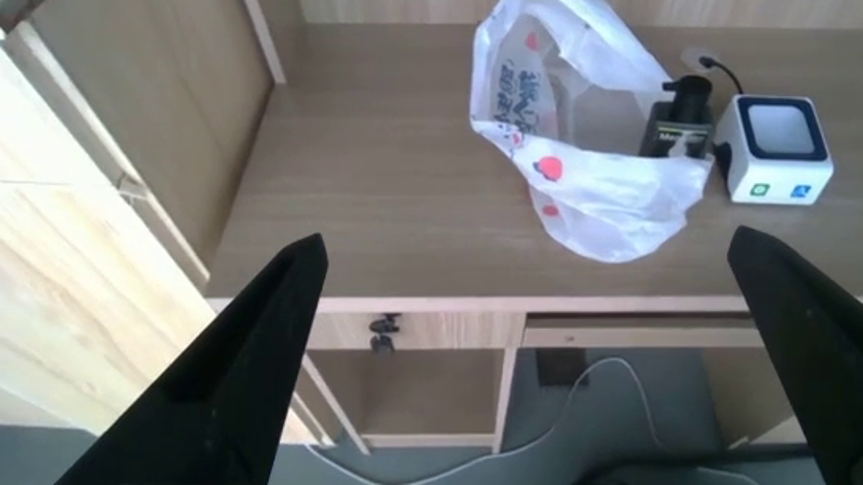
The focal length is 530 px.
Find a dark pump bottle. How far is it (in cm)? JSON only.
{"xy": [683, 116], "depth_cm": 51.5}
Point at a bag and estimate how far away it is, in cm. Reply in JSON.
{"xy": [566, 78], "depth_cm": 68.1}
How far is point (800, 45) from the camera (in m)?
0.779
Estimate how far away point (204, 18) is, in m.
0.536
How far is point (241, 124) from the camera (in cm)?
62.6
